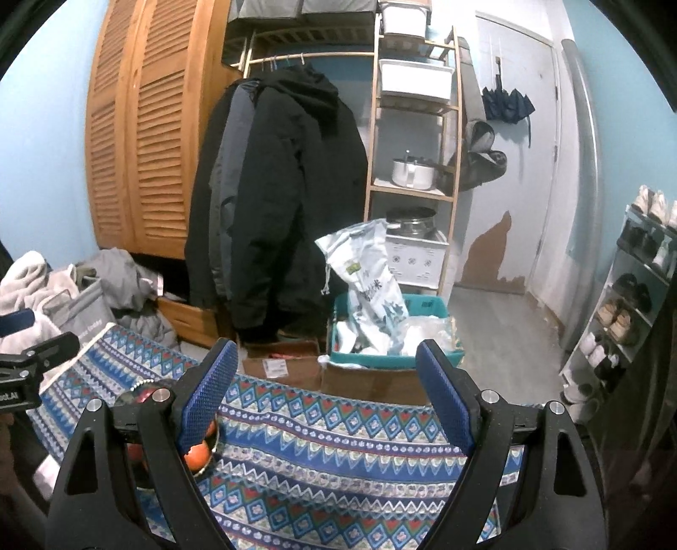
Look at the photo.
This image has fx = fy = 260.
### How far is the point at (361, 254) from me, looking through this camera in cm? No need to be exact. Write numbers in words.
sixty-eight centimetres

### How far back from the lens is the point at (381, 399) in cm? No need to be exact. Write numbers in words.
sixty-six centimetres

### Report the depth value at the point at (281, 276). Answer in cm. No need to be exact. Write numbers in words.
seventy-six centimetres

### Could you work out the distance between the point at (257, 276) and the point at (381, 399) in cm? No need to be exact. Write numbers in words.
forty-eight centimetres

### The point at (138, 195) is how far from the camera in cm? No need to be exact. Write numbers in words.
seventy-six centimetres

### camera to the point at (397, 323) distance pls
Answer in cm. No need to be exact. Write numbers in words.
sixty-eight centimetres

